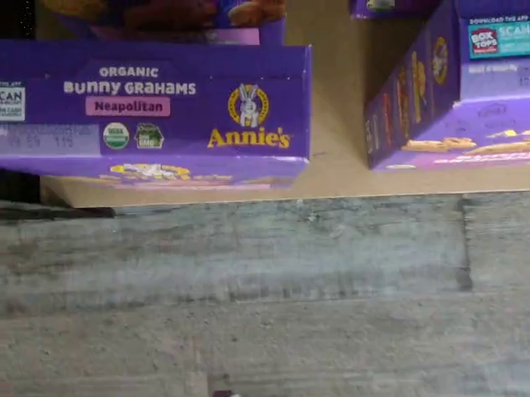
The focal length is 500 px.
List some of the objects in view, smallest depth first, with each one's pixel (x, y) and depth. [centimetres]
- purple cracker box: [142, 115]; 18.8 cm
- purple cracker box: [460, 96]; 19.2 cm
- purple cracker box: [209, 21]; 29.8 cm
- brown cardboard tray: [353, 59]; 39.6 cm

